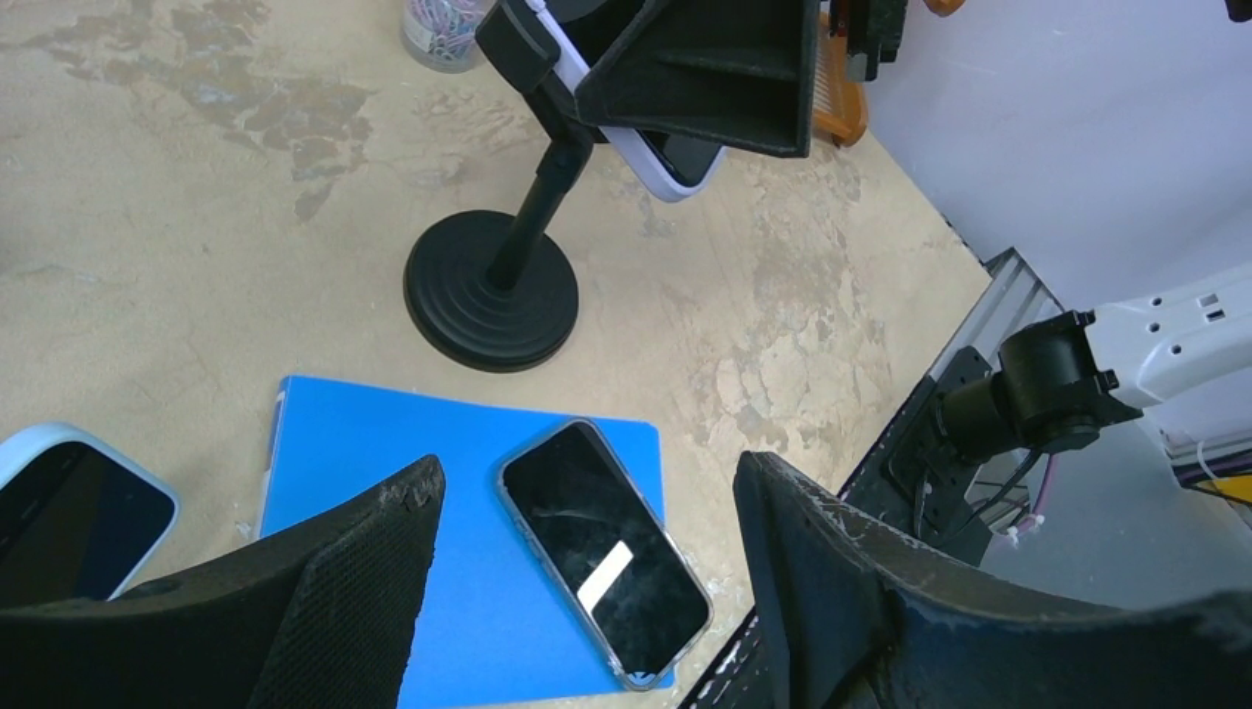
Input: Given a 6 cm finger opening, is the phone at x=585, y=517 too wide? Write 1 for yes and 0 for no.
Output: 1
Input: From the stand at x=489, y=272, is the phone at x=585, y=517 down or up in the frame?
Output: Down.
